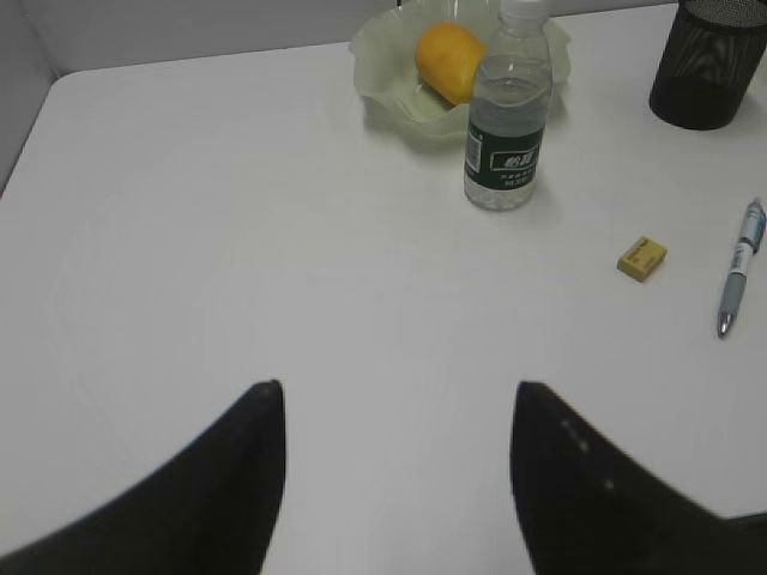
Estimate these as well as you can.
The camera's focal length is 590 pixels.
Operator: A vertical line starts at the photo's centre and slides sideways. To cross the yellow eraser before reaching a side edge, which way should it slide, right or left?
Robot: right
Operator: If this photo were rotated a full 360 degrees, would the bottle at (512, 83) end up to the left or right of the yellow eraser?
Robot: left
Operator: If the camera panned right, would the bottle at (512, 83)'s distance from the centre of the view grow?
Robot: no
